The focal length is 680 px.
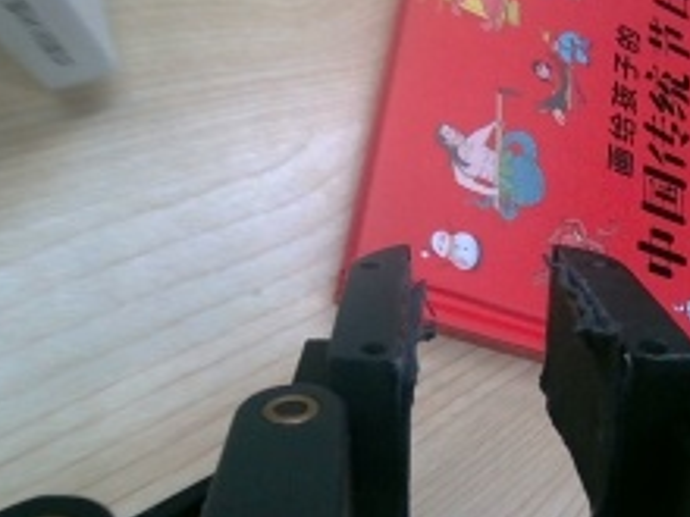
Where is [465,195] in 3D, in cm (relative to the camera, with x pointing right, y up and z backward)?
(3.2, 1.6, -17.6)

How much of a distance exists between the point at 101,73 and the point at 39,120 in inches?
0.70

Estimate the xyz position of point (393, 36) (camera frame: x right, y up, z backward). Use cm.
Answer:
(1.4, 6.2, -19.3)

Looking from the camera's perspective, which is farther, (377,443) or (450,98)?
(450,98)

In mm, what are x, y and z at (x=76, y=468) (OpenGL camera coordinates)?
(-53, -42, -141)

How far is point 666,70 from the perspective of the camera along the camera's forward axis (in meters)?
0.215

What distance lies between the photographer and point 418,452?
163 millimetres

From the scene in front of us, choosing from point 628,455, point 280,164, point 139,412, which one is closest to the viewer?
point 628,455

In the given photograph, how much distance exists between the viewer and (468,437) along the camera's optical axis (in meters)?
0.168

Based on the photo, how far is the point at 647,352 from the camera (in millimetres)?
75

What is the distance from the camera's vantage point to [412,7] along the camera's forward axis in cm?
18.9

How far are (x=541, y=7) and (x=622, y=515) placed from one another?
16.8 centimetres

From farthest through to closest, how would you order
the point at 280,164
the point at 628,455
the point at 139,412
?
the point at 280,164 > the point at 139,412 > the point at 628,455

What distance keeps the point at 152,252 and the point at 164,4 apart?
0.065 meters

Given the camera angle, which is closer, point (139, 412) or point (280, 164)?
point (139, 412)

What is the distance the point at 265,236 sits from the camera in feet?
0.550

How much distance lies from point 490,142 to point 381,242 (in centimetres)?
4.5

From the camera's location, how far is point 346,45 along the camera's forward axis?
0.191 metres

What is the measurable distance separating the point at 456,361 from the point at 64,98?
0.366 feet

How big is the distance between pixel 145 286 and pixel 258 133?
4.8 centimetres

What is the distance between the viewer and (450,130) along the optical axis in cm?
18.0

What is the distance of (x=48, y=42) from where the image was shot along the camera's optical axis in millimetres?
142
